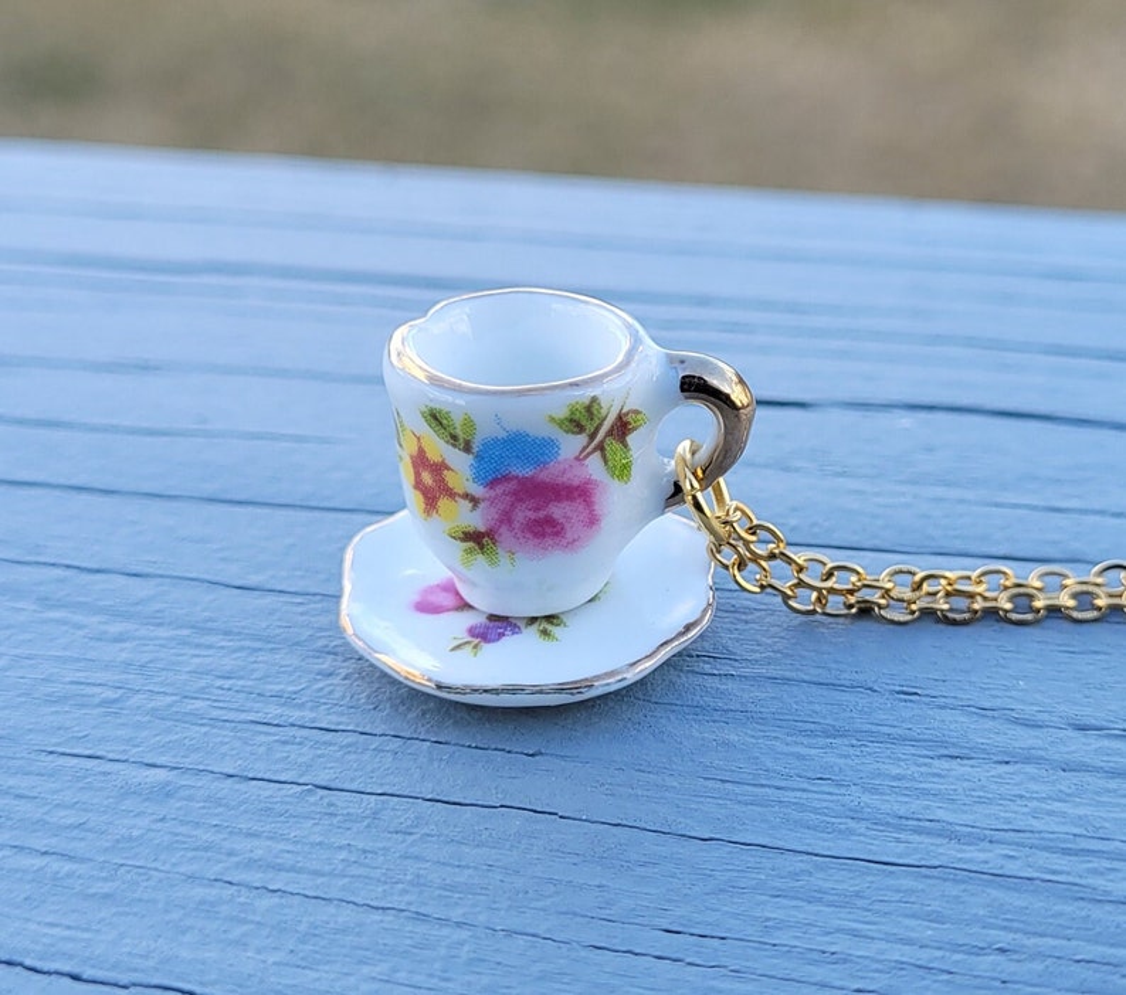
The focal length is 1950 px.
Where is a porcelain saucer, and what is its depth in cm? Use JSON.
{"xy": [522, 648], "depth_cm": 11.3}
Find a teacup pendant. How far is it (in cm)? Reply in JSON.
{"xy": [535, 488], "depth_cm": 11.0}
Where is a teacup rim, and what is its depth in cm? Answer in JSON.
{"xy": [470, 386], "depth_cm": 10.8}
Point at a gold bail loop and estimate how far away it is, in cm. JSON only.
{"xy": [701, 495], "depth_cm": 11.7}
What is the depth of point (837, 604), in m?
0.12
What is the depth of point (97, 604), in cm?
12.1
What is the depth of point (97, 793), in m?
0.11
